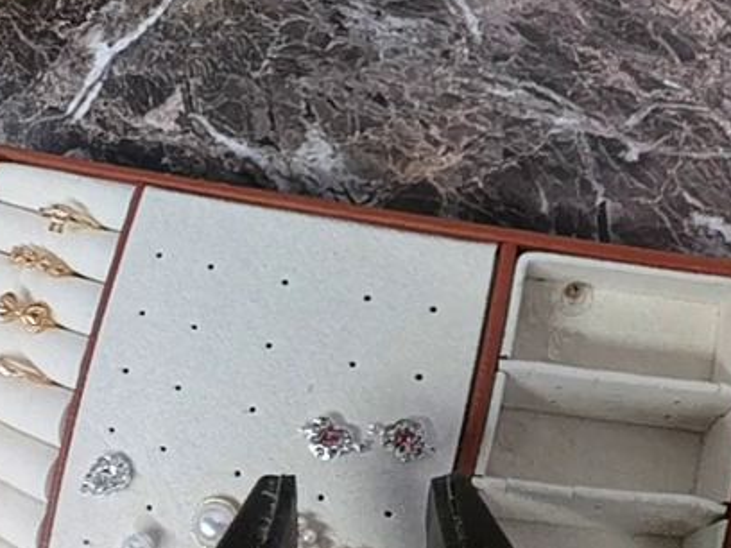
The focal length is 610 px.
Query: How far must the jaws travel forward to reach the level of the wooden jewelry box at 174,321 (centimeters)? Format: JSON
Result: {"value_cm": 4.6}
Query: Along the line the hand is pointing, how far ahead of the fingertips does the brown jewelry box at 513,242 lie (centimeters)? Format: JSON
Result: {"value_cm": 4.7}
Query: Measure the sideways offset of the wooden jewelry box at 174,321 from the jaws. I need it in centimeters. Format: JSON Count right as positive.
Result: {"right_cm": -4.3}
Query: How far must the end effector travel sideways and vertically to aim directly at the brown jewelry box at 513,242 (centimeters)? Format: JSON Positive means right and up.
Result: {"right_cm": 3.2, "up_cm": 2.3}
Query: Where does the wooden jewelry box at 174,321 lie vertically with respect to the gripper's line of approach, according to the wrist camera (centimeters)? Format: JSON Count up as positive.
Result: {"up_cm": 0.2}
